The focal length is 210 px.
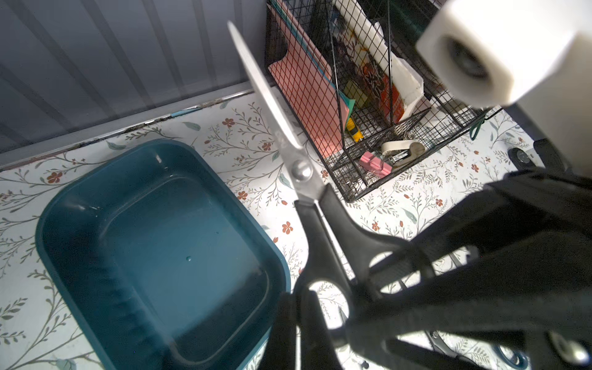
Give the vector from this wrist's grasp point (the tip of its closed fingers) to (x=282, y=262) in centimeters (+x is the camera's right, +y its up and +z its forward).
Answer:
(-1.4, -2.8, 12.9)

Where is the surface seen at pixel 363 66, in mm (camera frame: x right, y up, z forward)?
(108, 174, 328)

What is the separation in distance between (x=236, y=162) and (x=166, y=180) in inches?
3.95

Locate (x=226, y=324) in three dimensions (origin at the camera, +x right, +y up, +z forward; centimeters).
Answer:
(-8.2, -15.7, 24.8)

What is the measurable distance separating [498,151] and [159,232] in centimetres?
64.6

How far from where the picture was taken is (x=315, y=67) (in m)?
0.275

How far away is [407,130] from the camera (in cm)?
38.7

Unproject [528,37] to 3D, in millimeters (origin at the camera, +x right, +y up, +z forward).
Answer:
(53, 32, 47)

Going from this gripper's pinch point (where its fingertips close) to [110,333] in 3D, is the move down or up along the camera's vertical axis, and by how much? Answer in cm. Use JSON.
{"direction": "down", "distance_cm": 7.9}

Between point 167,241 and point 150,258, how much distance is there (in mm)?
25

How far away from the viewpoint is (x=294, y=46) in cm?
29.7

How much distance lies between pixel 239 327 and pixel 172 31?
37.5cm

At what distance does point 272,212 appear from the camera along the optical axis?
0.310 m

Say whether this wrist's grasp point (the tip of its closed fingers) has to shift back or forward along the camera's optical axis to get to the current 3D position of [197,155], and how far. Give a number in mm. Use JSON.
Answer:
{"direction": "forward", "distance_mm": 157}

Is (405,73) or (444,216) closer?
(444,216)

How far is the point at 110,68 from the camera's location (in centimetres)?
28.4

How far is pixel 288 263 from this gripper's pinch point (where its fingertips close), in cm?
20.0

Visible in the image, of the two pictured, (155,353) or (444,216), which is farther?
(155,353)

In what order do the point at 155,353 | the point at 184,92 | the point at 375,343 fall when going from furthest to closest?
1. the point at 184,92
2. the point at 155,353
3. the point at 375,343

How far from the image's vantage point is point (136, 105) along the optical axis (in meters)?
0.344

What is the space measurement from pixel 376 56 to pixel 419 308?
319mm

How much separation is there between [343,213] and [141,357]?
25.3cm

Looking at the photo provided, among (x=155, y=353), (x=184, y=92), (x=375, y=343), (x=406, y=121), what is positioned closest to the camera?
(x=375, y=343)

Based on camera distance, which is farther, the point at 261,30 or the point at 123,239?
the point at 261,30

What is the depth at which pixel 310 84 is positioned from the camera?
0.982 ft

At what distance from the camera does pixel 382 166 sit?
336 millimetres

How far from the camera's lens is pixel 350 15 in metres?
0.309
